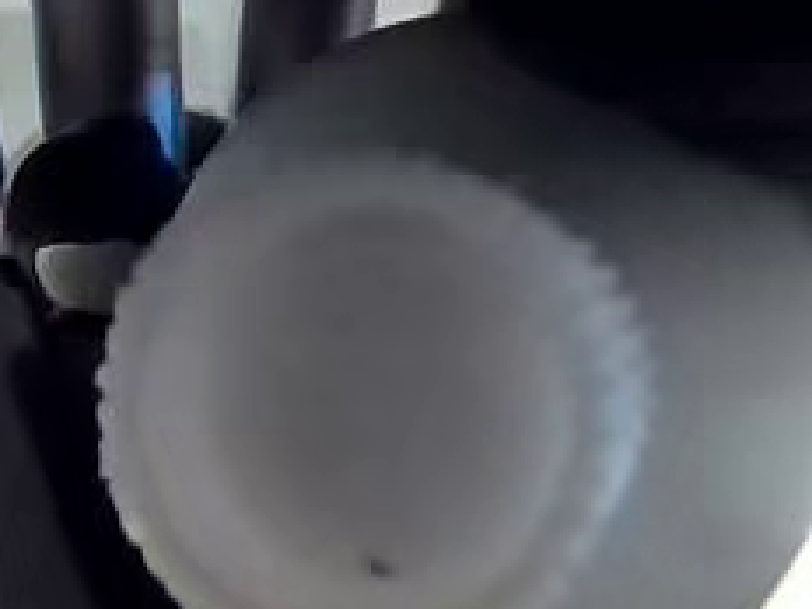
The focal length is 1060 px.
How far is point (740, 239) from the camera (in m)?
0.07
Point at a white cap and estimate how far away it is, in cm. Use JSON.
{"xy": [467, 414], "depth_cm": 7.3}
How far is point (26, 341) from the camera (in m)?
0.17
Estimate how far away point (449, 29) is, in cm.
7.7
